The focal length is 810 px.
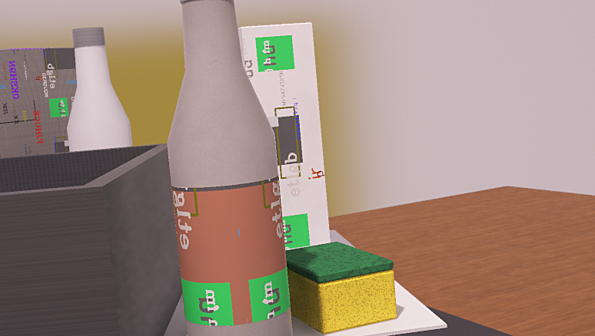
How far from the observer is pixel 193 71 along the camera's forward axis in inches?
17.02

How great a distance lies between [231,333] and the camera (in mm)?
430

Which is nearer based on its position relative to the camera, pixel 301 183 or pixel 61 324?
pixel 61 324

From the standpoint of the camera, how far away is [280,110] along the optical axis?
2.168 feet

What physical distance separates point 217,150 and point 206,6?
77 millimetres

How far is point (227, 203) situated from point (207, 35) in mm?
90

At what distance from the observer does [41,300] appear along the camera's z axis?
1.344ft

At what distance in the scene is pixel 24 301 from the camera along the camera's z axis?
1.344ft

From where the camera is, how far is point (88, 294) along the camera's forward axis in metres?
0.410

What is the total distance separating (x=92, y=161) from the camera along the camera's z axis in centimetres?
69.0

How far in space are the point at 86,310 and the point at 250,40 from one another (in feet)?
0.995

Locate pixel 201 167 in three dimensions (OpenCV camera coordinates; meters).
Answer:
(-0.051, 0.000, 0.422)

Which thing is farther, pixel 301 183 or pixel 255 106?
pixel 301 183

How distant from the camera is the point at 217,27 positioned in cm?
42.9

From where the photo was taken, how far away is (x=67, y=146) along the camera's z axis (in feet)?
2.754

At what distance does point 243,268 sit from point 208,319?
34mm

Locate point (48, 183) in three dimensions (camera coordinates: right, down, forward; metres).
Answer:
(-0.214, 0.014, 0.691)

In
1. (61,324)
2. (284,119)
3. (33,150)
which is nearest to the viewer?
(61,324)

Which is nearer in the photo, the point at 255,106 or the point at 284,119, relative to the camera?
the point at 255,106

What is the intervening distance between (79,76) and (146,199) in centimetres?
28.4

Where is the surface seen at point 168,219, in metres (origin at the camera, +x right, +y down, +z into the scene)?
(-0.099, 0.039, 0.620)

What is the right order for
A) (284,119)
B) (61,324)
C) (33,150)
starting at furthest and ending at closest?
1. (33,150)
2. (284,119)
3. (61,324)

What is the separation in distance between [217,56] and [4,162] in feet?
1.103
